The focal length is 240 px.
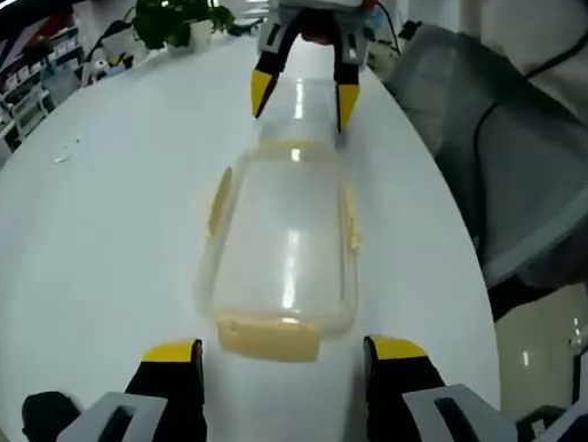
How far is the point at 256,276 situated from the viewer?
171 mm

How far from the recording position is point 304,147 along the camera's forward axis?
0.863ft

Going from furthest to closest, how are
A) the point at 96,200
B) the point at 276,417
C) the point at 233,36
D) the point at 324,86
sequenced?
1. the point at 233,36
2. the point at 324,86
3. the point at 96,200
4. the point at 276,417

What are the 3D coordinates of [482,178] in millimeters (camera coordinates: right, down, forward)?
(225, -53, 222)

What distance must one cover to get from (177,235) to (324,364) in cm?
15.4

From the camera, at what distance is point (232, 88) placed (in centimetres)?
37.7

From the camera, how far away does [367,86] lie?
397 mm

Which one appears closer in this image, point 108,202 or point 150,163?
point 108,202

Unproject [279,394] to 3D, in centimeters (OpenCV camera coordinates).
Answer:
(-0.8, 10.6, 12.1)

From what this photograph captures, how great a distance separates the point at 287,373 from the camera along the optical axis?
0.130 m

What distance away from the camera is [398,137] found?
28.6 cm

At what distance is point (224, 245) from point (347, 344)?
0.117 meters

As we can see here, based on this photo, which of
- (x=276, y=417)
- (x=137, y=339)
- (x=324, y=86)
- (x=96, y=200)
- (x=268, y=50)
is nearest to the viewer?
(x=276, y=417)

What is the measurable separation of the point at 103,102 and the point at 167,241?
0.574m

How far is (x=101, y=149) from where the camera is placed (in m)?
0.286

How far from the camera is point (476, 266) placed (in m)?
0.174

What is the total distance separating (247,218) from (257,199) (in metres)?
0.021

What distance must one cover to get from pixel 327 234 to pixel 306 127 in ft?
0.524

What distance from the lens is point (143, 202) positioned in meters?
0.215

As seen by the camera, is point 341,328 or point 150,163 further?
point 150,163

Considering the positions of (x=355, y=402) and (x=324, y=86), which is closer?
(x=355, y=402)

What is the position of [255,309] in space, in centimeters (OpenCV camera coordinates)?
(-2.6, 6.0, 15.6)

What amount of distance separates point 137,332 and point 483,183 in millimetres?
370
